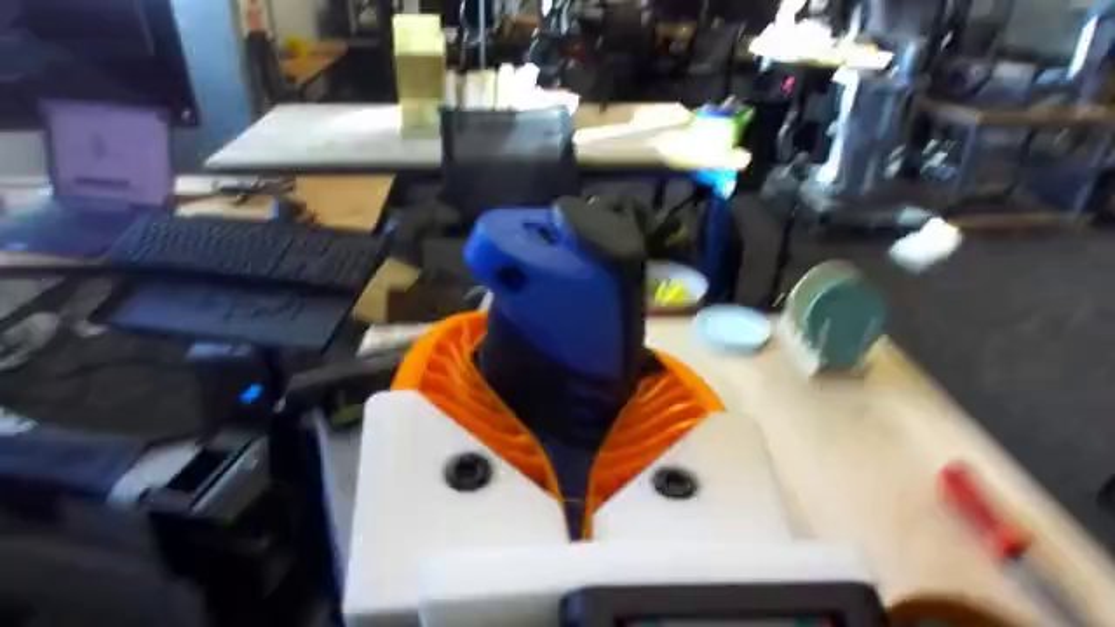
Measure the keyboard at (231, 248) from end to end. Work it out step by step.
Actual span ≈ 43.8 cm
Edge pixels: (122, 236), (375, 264)
Span in the image = √((375 - 122)² + (264 - 236)²) = 255 px
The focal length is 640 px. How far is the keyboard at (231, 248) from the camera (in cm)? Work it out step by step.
Distance = focal length × actual span / span in the image = 640 × 43.8 / 255 = 109.9 cm
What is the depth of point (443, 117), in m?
2.179
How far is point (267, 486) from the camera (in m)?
0.364
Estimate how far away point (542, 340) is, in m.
0.146
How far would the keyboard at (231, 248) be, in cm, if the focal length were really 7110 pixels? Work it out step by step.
Distance = focal length × actual span / span in the image = 7110 × 43.8 / 255 = 1221.2 cm
